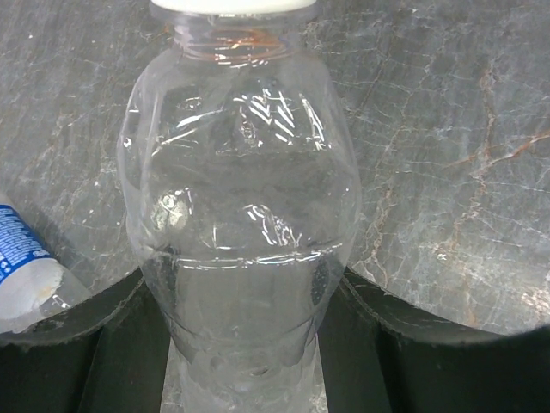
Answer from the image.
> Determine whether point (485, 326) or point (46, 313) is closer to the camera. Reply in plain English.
Point (485, 326) is closest.
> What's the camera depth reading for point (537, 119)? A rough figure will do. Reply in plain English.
26 centimeters.
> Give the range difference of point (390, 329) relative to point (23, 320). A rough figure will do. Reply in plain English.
Estimated -19 centimeters.
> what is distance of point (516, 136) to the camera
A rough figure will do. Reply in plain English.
It's roughly 26 centimeters from the lens.
